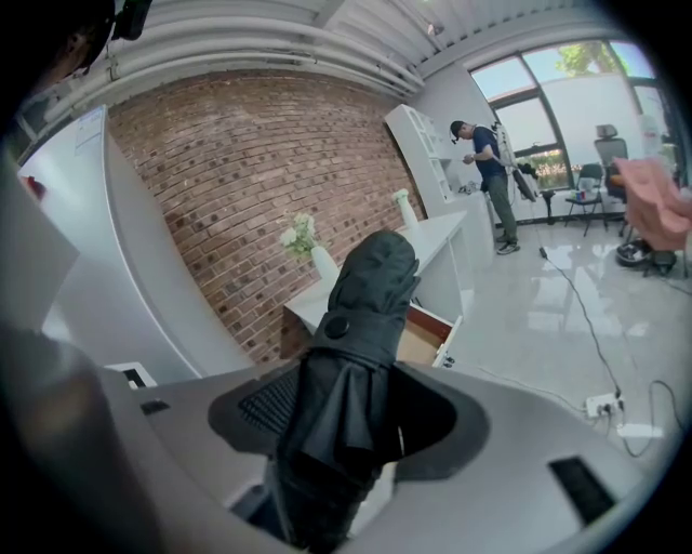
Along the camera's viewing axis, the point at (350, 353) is 9.7 centimeters out.
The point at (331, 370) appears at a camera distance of 9.5 centimeters.
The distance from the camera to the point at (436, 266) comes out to 100.3 centimeters.
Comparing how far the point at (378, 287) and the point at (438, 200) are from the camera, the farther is the point at (438, 200).
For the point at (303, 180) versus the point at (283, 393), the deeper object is the point at (303, 180).
